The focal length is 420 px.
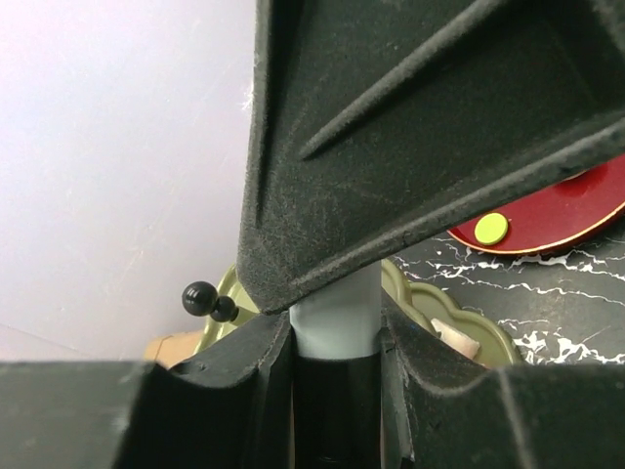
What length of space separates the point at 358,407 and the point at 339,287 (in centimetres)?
3.2

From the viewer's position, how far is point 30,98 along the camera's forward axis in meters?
0.595

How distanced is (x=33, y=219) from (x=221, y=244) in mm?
265

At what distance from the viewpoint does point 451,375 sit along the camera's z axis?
0.221 ft

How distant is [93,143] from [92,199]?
0.082 meters

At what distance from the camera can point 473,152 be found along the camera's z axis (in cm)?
6.4

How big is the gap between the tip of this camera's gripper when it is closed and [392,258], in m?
0.524

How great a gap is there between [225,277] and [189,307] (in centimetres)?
11.7

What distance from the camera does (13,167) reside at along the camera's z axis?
1.944ft

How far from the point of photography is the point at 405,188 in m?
0.071

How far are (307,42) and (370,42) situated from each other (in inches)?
0.44

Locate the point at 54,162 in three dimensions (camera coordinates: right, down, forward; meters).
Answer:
(-0.359, -0.100, 0.614)

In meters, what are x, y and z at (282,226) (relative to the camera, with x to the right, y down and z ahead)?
(-0.006, -0.002, 0.084)

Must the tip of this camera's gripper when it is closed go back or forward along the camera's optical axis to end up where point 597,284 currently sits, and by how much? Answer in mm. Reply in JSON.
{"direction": "forward", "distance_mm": 264}

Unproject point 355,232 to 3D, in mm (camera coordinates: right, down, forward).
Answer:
(8, 0, 78)

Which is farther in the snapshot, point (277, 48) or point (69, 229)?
point (69, 229)

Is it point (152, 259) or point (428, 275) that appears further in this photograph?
point (152, 259)

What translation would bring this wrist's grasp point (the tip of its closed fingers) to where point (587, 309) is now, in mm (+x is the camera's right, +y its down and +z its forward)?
(273, 58, 260)

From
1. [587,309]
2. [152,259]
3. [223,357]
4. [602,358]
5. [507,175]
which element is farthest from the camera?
[152,259]

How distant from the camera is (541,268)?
1.530 feet

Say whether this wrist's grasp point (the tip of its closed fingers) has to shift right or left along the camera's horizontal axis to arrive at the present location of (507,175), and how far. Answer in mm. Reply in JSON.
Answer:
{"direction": "right", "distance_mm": 20}

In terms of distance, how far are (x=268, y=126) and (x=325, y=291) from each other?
0.129 ft

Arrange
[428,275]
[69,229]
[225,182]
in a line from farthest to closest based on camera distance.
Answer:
[225,182], [69,229], [428,275]

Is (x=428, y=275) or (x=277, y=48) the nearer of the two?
(x=277, y=48)

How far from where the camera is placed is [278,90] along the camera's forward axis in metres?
0.075

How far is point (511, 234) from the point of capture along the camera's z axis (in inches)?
20.12

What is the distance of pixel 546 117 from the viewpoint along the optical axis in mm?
58
